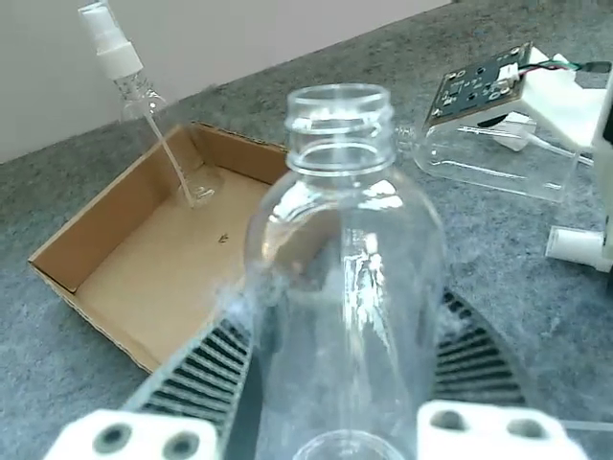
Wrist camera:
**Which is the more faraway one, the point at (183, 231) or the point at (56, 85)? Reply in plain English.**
Depth comparison of the point at (183, 231) and the point at (56, 85): the farther is the point at (56, 85).

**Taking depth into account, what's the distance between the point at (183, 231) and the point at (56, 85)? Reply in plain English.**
Going straight from the point at (183, 231) to the point at (56, 85) covers 21.8cm.

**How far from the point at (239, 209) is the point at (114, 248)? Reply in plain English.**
The direct distance between the point at (114, 248) and the point at (239, 209) works out to 9.8cm.

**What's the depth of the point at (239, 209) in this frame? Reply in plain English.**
In this image, the depth of the point at (239, 209) is roughly 31.9cm.

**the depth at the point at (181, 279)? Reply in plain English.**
The camera's distance to the point at (181, 279) comes out to 29.1cm.

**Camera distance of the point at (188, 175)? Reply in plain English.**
The range from the camera to the point at (188, 175) is 32.2cm.

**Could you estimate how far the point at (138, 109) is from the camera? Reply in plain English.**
The point at (138, 109) is at a depth of 27.6cm.

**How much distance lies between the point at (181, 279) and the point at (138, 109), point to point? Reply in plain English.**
The distance from the point at (181, 279) to the point at (138, 109) is 11.3cm.

